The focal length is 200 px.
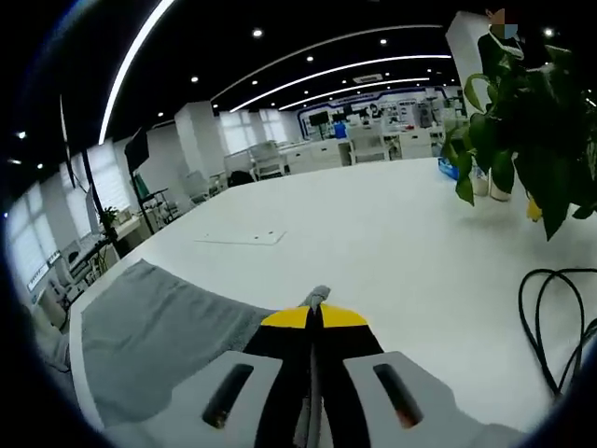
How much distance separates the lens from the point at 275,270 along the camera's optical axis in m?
0.30

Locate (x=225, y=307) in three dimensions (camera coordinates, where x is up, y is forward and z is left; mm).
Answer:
(-129, 243, 119)

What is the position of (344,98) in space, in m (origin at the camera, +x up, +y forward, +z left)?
(3.669, 5.225, -1.121)

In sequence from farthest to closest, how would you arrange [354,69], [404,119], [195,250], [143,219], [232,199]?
[404,119] → [354,69] → [143,219] → [232,199] → [195,250]

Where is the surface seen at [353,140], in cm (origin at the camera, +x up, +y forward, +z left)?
(99.1, 236.2, -57.6)

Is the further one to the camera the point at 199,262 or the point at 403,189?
the point at 403,189

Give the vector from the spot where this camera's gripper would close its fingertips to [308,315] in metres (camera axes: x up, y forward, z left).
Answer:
(0.002, -0.030, 0.011)

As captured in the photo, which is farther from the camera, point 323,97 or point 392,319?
point 323,97

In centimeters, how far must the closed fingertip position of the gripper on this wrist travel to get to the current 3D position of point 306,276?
14.9

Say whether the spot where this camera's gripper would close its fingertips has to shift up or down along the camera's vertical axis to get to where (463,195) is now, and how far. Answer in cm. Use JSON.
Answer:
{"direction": "up", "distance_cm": 9.2}

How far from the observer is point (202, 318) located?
22.7 centimetres

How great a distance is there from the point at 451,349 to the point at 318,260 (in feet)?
0.74

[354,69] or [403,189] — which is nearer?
[403,189]

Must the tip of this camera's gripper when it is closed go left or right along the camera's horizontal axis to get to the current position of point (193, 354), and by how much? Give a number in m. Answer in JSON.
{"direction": "left", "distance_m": 0.153}

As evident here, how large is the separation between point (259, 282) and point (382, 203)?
305 millimetres

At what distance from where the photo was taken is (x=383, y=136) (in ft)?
7.16

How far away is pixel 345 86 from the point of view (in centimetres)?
489.0

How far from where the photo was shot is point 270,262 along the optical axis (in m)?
0.33

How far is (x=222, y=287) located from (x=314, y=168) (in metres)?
2.50

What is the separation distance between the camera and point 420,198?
1.295 ft

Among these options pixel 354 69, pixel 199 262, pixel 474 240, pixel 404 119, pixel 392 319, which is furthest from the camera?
pixel 404 119

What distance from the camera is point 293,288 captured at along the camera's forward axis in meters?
0.26

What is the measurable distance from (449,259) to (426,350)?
0.447 feet

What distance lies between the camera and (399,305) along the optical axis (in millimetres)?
183

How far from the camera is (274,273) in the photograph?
29.8 centimetres

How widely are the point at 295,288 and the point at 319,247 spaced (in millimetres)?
97

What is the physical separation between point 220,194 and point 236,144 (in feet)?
16.10
